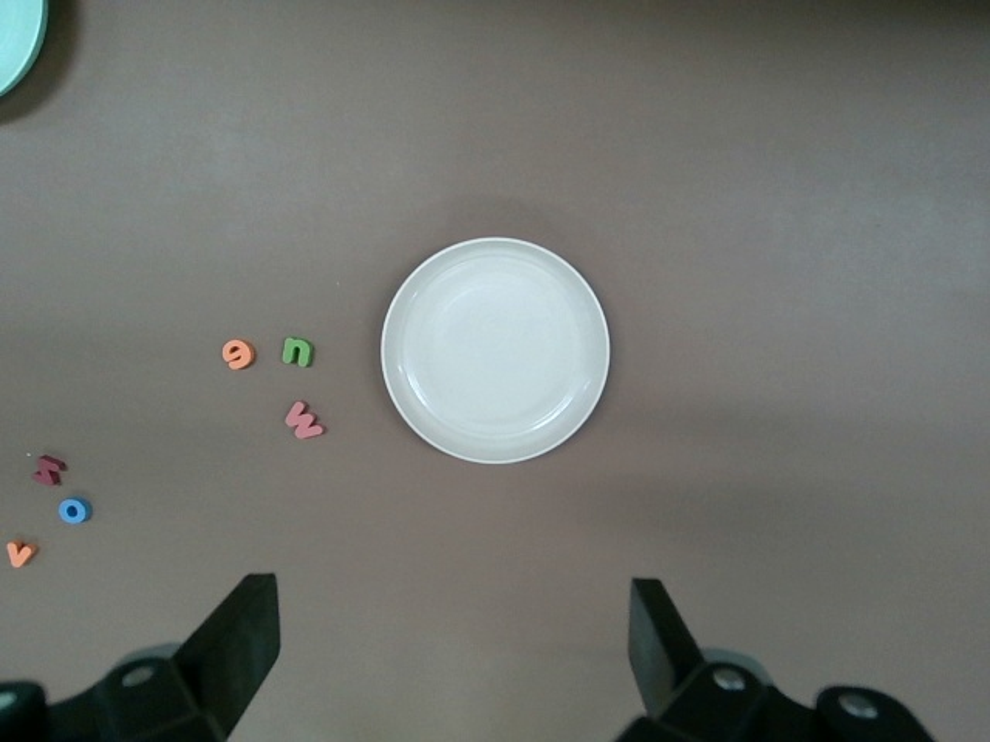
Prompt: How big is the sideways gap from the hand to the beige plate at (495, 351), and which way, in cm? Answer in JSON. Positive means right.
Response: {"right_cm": 1.2}

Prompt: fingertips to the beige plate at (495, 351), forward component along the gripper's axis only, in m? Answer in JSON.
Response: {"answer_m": 0.381}

